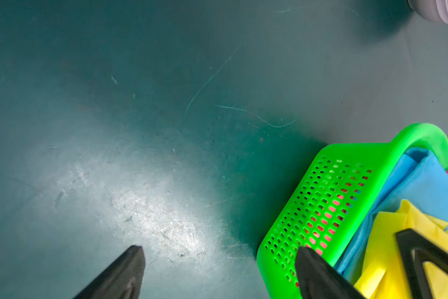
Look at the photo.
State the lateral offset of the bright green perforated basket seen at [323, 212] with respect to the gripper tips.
10.4cm to the right.
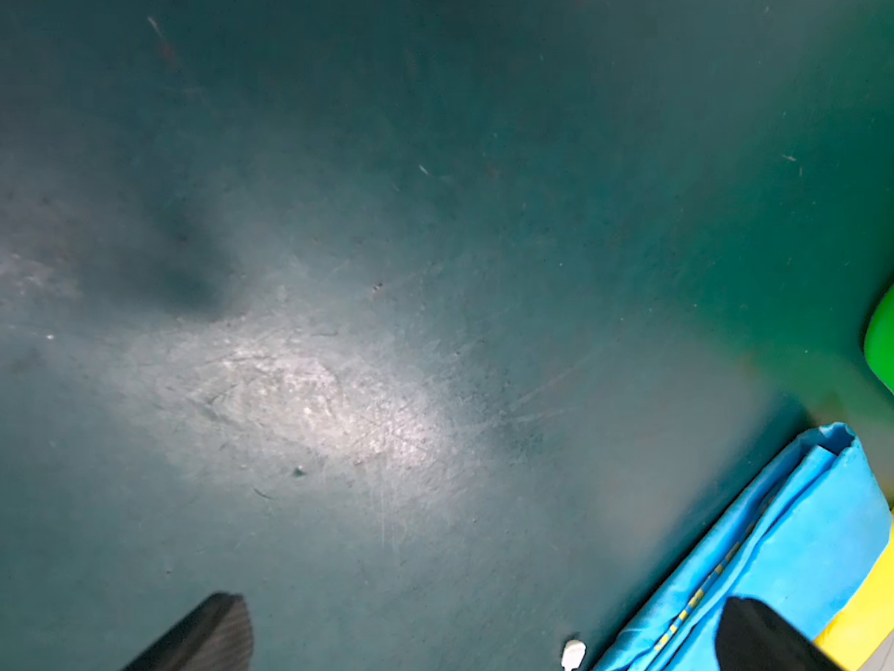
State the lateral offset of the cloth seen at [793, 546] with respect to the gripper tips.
19.8cm to the right.
